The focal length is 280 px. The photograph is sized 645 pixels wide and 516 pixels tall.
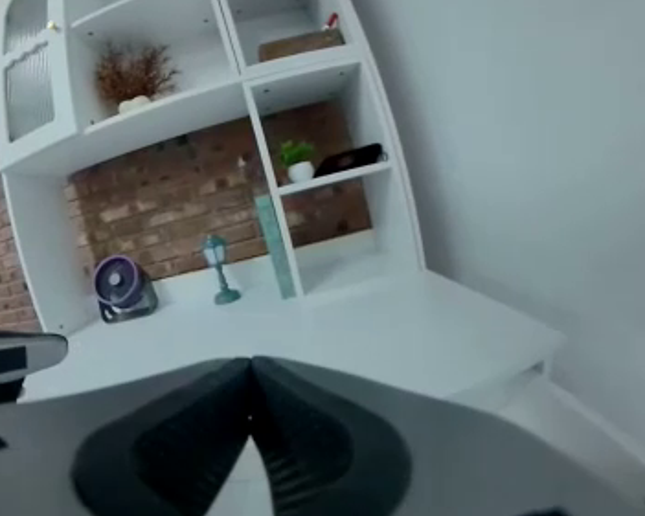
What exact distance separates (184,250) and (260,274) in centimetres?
27.8

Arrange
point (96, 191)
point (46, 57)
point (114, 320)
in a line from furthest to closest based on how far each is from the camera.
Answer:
point (96, 191), point (114, 320), point (46, 57)

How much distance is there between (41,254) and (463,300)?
1020 mm

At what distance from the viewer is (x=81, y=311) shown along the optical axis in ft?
2.196

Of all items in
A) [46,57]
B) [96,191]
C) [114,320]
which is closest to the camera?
[46,57]

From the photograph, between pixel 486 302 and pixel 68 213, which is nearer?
pixel 486 302

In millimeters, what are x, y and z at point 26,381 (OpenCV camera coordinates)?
(-581, 294, 355)

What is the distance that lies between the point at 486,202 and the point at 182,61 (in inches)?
36.14

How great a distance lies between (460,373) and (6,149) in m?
1.032

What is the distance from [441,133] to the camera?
2.232 ft

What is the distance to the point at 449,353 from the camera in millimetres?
361

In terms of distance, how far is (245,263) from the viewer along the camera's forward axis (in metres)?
0.799

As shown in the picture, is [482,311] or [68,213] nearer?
[482,311]

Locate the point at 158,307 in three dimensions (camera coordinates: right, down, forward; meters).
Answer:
(-0.488, 0.167, 0.750)

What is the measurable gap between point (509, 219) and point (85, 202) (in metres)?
1.242

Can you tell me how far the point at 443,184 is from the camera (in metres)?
0.754

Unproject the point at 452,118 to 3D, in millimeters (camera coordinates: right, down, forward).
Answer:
(333, -324, 620)

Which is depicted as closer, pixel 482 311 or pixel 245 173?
pixel 482 311

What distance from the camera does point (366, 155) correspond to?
1.992 feet

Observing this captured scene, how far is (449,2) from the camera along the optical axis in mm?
448

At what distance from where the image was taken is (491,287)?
2.237 feet

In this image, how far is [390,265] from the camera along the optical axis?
720 mm

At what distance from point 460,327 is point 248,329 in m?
0.374
